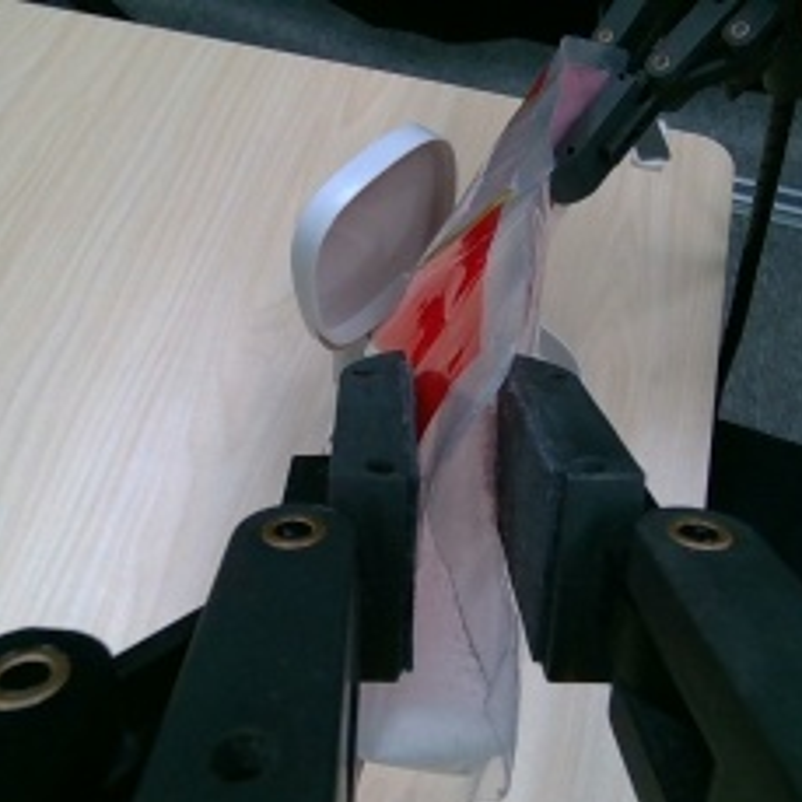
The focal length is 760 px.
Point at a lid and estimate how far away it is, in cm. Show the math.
Position in the image: (379, 208)
Opposite edges: (309, 326), (423, 129)
Apparent size = √((423 − 309)² + (326 − 129)²) = 228 px
True size ≈ 7.7 cm
Depth = focal length × true size ÷ apparent size = 760 × 7.7 ÷ 228 = 25.7 cm
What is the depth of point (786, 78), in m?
0.29
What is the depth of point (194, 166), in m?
0.48
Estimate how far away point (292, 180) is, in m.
0.48
